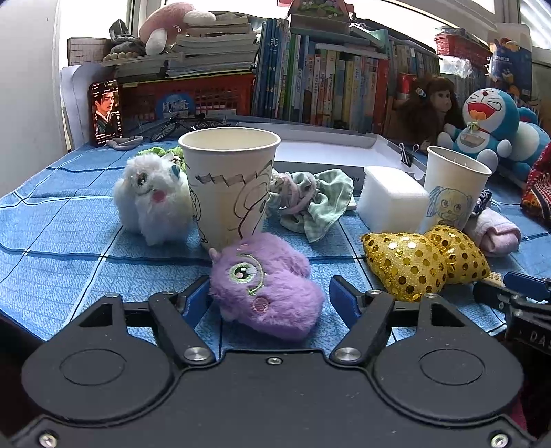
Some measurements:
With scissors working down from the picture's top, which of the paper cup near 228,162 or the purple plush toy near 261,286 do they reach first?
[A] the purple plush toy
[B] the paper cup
[B]
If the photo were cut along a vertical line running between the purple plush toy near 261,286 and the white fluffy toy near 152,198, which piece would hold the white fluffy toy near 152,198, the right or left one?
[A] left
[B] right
[A]
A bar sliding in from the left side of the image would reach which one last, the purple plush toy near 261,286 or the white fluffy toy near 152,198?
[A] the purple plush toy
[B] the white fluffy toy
[A]
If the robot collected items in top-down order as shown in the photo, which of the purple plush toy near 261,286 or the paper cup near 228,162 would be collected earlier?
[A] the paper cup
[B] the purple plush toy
[A]
